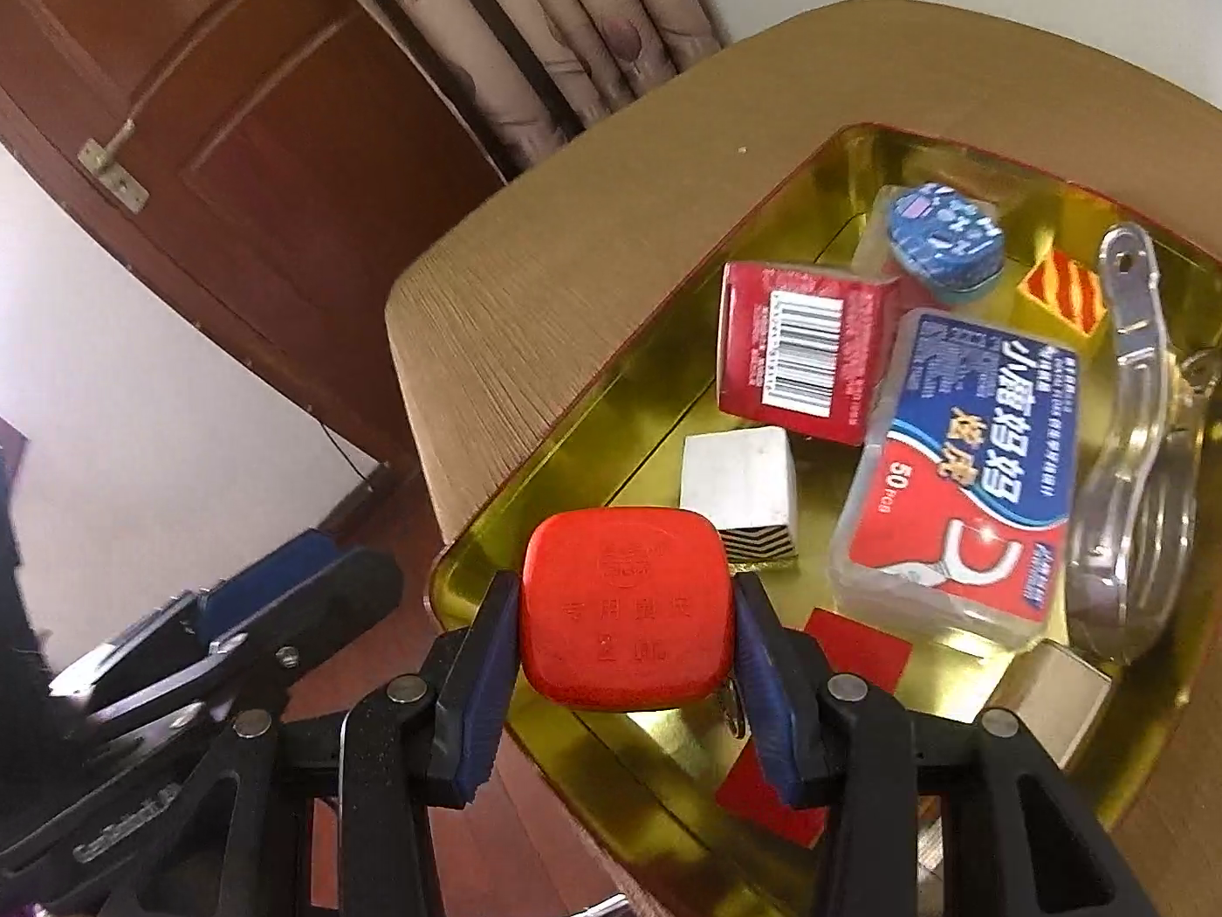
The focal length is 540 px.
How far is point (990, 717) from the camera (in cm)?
6.6
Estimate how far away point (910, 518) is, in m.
0.108
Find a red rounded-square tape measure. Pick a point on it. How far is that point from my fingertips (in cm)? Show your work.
Where the fingertips would meet: at (628, 596), depth ≈ 12.9 cm
Red rounded-square tape measure: at (626, 594), depth ≈ 11.5 cm
Ahead = object depth - fingertip depth = 11.5 - 12.9 = -1.4 cm
Right of the fingertips ≈ -0.1 cm
Down from the fingertips ≈ -0.5 cm
Distance = sqrt(ahead^2 + right^2 + down^2) = sqrt((-1.4)^2 + (-0.1)^2 + (-0.5)^2) = 1.5 cm
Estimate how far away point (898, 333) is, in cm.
13.3
